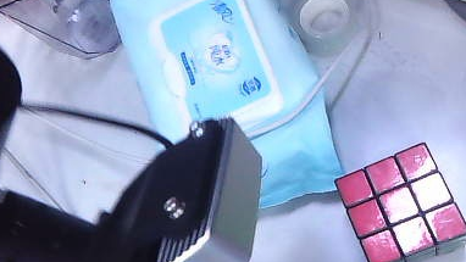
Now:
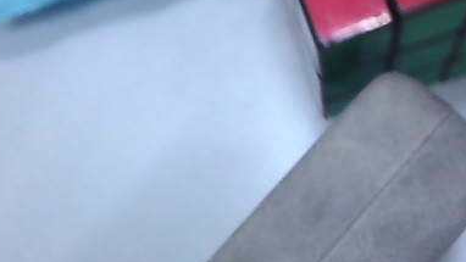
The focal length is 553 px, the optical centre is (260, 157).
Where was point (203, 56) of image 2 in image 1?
[314, 239]
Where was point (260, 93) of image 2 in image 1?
[345, 259]
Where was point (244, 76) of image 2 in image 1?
[336, 250]
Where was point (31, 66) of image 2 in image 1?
hidden
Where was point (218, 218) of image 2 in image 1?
out of view
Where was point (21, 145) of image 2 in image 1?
out of view
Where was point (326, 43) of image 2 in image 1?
out of view
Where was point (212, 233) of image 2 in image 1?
out of view
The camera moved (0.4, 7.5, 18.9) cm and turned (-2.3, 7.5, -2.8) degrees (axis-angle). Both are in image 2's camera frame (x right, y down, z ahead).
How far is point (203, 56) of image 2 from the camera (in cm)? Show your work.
Same point in image 1: (314, 239)
Lens distortion: small
With the camera's turn undone = (314, 239) rotated by (2.3, -7.5, 2.8) degrees = (238, 217)
Disparity in y = 217 - 56 = 161 px
Pixels from centre = 217 - 157 = 60 px
Depth = (focal length * move down - pixels from centre * move ahead) / disparity = (553 * 7.5 - 60 * 18.9) / 161 = (4147.5 - 1134) / 161 = 3013.5 / 161 = 18.7 cm
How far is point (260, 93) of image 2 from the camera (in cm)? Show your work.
Same point in image 1: (345, 259)
Lens distortion: small
With the camera's turn undone = (345, 259) rotated by (2.3, -7.5, 2.8) degrees = (267, 237)
Disparity in y = 237 - 93 = 144 px
Pixels from centre = 237 - 157 = 80 px
Depth = (focal length * move down - pixels from centre * move ahead) / disparity = (553 * 7.5 - 80 * 18.9) / 144 = (4147.5 - 1512) / 144 = 2635.5 / 144 = 18.3 cm
